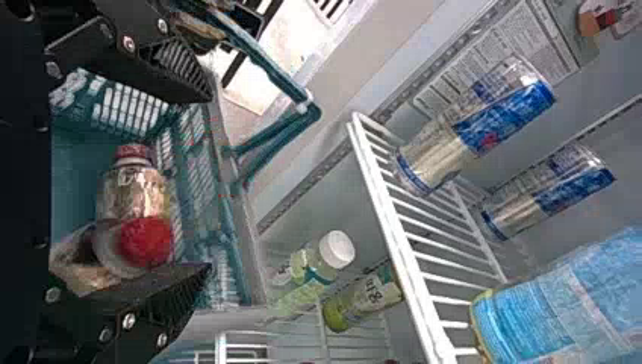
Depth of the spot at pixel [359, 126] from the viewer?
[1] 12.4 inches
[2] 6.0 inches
[1]
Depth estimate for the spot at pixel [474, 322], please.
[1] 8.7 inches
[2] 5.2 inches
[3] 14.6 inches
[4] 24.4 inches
[1]
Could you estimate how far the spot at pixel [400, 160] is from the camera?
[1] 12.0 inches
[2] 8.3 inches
[1]
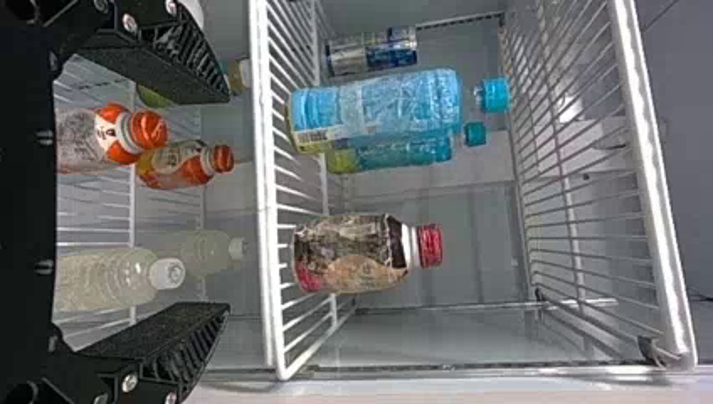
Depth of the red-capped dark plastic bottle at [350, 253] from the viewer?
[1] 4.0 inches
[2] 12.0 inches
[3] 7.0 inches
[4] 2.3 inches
[2]
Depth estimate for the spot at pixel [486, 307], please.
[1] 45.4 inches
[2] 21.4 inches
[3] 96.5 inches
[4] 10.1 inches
[2]
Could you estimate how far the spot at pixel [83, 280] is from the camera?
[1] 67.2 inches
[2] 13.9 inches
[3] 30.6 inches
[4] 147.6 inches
[2]
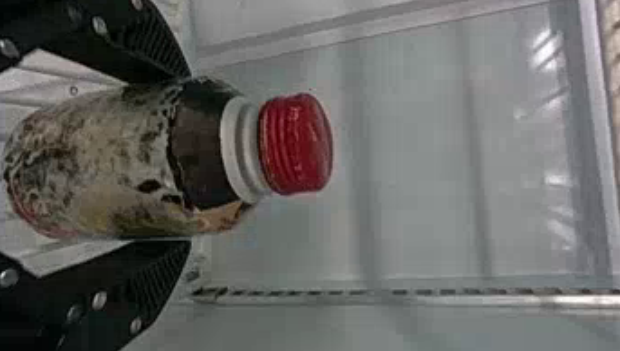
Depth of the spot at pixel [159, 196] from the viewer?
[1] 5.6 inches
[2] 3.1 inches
[1]
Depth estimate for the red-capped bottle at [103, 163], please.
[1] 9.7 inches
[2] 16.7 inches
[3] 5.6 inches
[3]
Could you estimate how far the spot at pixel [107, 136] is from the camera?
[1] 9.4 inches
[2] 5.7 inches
[2]
